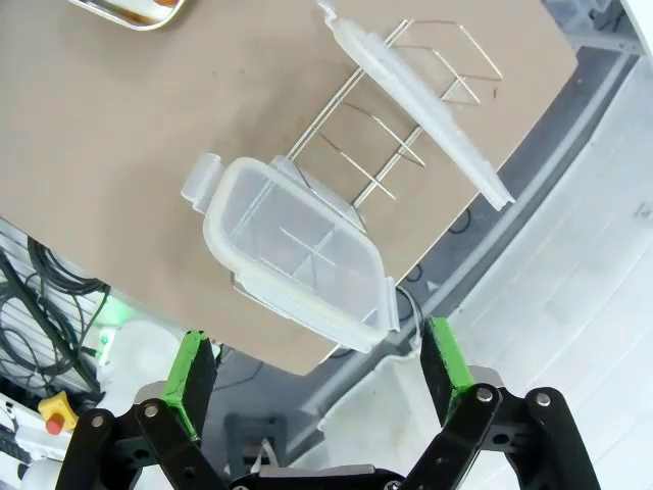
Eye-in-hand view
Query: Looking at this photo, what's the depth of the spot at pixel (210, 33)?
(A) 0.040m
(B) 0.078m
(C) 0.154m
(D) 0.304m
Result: (D)
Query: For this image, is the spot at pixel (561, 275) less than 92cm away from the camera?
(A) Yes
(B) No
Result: (B)
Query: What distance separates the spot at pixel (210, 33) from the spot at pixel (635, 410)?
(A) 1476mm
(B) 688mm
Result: (A)
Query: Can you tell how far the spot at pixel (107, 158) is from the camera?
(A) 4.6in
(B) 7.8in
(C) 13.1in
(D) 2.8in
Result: (C)
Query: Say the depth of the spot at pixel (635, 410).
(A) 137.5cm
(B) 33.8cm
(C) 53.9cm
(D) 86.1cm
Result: (D)
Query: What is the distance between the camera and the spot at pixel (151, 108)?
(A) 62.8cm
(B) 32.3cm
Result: (B)
